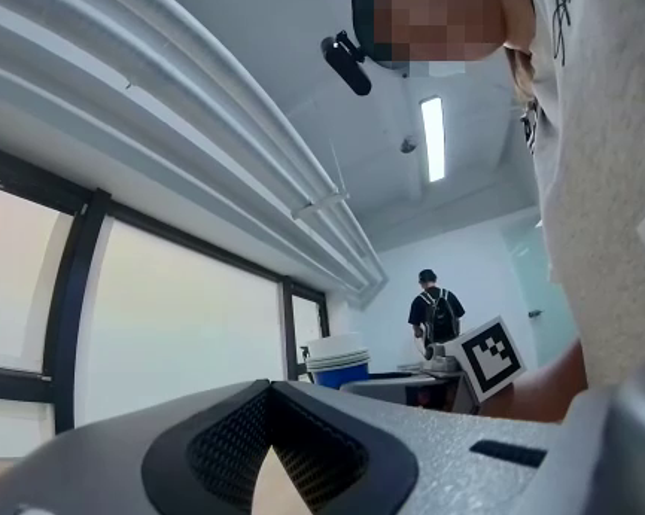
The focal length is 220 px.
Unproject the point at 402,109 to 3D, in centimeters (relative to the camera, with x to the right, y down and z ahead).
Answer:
(93.8, -161.2, 226.2)

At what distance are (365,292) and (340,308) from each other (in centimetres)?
92.5

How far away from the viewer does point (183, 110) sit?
0.715 metres

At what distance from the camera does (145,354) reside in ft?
2.620

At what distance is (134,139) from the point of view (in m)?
0.722

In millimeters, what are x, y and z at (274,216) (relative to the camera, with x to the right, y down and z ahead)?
(-345, -307, 1619)

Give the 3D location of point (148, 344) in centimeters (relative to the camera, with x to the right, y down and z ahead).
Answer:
(-82.7, 42.8, 82.9)

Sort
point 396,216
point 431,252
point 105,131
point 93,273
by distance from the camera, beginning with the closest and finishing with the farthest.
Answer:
point 105,131 < point 93,273 < point 431,252 < point 396,216

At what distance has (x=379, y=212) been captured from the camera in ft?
13.131

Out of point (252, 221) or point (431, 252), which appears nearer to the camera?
point (252, 221)

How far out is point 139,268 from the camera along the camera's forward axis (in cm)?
90.4

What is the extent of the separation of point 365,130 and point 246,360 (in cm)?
263.2

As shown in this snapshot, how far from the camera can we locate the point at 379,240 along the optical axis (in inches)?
150.20

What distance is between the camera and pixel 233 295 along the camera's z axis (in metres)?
1.489

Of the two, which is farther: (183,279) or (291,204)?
(291,204)

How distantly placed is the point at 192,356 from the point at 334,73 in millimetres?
2545

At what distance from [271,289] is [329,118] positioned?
6.149 feet

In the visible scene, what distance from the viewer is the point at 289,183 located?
4.292 ft

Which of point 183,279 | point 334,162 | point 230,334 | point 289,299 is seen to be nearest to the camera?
point 183,279

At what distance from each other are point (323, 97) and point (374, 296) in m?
2.750

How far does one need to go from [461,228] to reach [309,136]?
2.601 meters

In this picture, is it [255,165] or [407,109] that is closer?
[255,165]

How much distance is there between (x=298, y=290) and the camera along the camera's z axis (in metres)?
2.314
